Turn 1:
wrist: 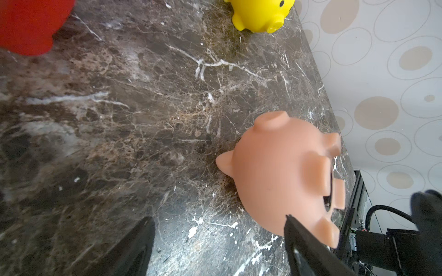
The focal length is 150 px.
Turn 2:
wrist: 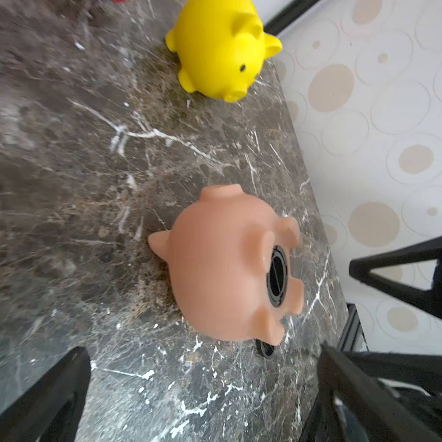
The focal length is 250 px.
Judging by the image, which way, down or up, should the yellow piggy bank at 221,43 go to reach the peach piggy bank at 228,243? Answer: Down.
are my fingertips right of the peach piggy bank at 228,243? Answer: No.
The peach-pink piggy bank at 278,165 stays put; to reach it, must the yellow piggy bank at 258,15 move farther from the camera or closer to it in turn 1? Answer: Closer.
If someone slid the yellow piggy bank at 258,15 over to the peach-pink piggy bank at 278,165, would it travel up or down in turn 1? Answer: Down.
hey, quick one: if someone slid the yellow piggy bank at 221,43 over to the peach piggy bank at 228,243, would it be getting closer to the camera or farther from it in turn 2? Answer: Closer.
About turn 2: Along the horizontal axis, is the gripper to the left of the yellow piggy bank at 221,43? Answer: Yes.
